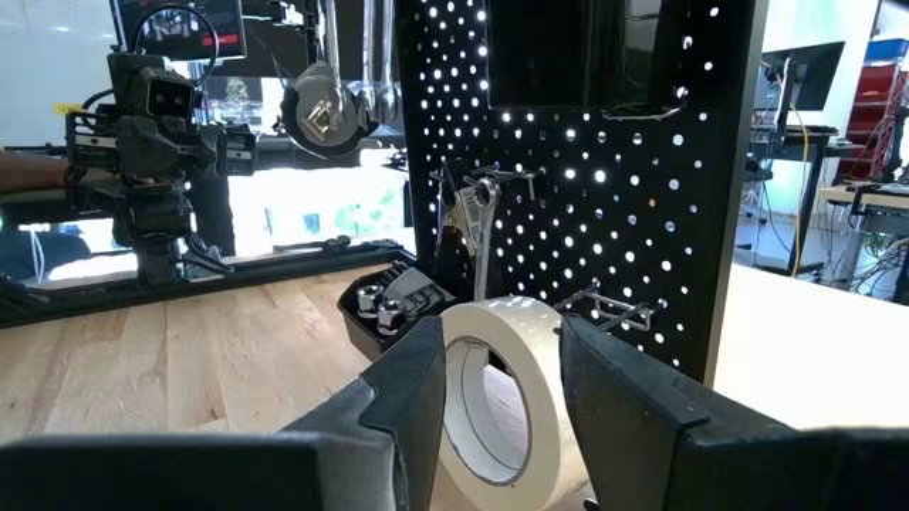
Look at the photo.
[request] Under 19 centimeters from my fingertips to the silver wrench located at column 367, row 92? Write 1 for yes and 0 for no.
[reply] 0
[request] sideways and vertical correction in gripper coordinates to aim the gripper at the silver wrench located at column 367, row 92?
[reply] left: 8.5 centimeters / up: 5.0 centimeters
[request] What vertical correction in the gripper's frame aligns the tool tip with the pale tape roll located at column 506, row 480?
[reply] down: 14.8 centimeters
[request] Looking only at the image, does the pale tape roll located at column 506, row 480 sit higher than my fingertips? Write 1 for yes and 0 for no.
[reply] 0
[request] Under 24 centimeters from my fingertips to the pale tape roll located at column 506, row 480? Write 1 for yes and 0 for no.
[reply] 1
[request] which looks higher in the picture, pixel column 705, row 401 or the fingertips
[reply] the fingertips
